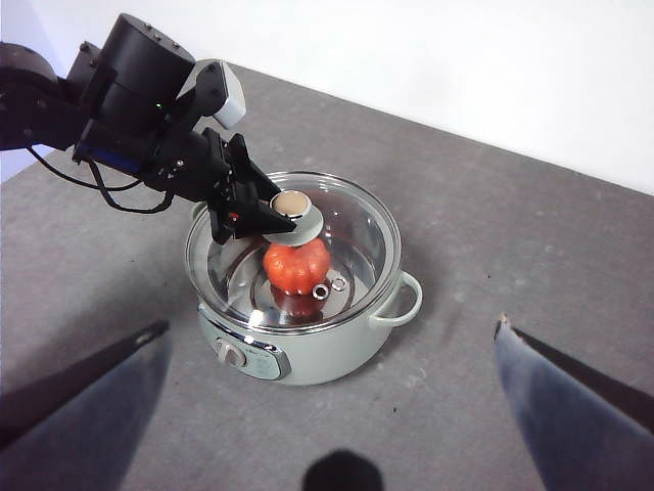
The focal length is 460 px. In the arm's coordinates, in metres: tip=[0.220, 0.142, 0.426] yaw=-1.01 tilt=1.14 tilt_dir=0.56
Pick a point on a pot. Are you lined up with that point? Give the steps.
Pot: pixel (280, 338)
Spot straight below the gripper: below the image
Error right in the image: about -0.047 m
Error up in the image: about 0.173 m
Image right, in the arm's axes = (cos(yaw), sin(yaw)) = (cos(-1.01), sin(-1.01)) = (0.532, -0.847)
Image up, in the arm's axes = (-sin(yaw), cos(yaw)) = (0.847, 0.532)
Move = error right * image right + error up * image up = -0.047 * (0.532, -0.847) + 0.173 * (0.847, 0.532) = (0.122, 0.132) m
New position = tip + move = (0.220, 0.142) + (0.122, 0.132) = (0.342, 0.274) m
Length of the move = sqrt(0.122^2 + 0.132^2) = 0.180 m
Lined up (within 0.02 m)? 0.180 >= 0.02, so no
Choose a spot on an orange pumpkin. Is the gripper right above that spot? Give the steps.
Orange pumpkin: pixel (293, 268)
Spot straight below the gripper: below the image
Error right in the image: about -0.043 m
Error up in the image: about 0.278 m
Image right, in the arm's axes = (cos(yaw), sin(yaw)) = (cos(-1.01), sin(-1.01)) = (0.532, -0.847)
Image up, in the arm's axes = (-sin(yaw), cos(yaw)) = (0.847, 0.532)
Move = error right * image right + error up * image up = -0.043 * (0.532, -0.847) + 0.278 * (0.847, 0.532) = (0.213, 0.184) m
New position = tip + move = (0.220, 0.142) + (0.213, 0.184) = (0.433, 0.326) m
Length of the move = sqrt(0.213^2 + 0.184^2) = 0.281 m
Lined up (within 0.02 m)? 0.281 >= 0.02, so no
